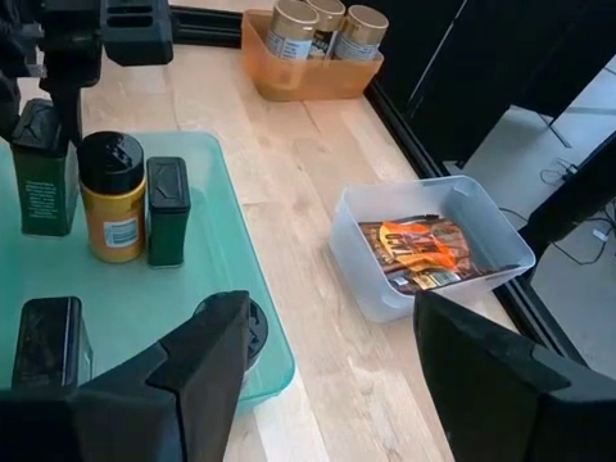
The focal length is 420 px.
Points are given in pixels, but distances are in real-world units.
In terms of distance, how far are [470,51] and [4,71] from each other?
1667 millimetres

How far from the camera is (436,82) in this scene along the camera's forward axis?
163.9cm

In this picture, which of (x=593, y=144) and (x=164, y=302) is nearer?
(x=164, y=302)

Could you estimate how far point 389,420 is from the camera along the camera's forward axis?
34.6 cm

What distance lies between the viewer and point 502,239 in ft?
1.49

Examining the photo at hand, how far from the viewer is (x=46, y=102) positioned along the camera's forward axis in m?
0.28

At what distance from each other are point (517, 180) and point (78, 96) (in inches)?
95.30

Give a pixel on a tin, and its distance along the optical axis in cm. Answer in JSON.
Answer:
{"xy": [48, 340], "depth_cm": 22.8}

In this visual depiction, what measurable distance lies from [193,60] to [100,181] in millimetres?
360

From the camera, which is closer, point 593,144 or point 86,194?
point 86,194

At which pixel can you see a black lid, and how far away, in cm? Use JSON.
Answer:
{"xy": [112, 161], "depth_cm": 28.3}

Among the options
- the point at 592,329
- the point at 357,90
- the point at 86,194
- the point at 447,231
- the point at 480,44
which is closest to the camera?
the point at 86,194

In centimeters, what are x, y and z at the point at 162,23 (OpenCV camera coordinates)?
(-7.5, -10.6, 21.0)

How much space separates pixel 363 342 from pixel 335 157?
0.25 m

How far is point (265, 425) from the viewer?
1.030ft

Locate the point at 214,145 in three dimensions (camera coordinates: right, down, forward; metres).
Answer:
(-0.088, -0.080, 0.389)

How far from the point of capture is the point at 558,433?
57 mm

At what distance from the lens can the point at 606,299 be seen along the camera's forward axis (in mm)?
1877

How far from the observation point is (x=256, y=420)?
31.4 cm
